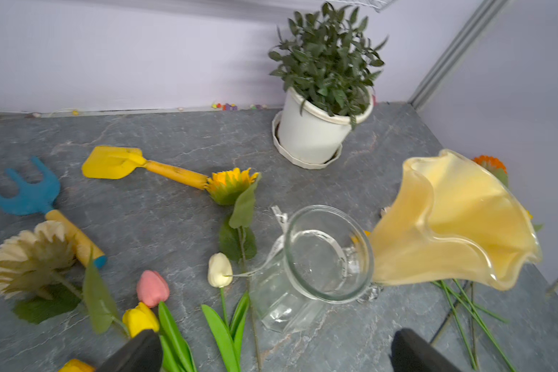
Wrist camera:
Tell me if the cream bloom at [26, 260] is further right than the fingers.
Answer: Nope
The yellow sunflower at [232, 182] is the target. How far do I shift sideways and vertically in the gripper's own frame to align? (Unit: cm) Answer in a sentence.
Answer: It's 6.3 centimetres to the left and 5.8 centimetres down in the gripper's frame.
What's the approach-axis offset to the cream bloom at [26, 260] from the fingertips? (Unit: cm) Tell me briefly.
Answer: Approx. 14.7 centimetres.
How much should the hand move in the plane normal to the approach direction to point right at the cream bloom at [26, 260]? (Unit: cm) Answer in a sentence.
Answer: To line the gripper up with the cream bloom at [26, 260] in its own frame, it should move 26.6 centimetres to the left and 8.1 centimetres down.
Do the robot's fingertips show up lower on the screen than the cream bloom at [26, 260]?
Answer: Yep.
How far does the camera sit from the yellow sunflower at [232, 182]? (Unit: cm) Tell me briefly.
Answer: 38.9 centimetres, roughly.
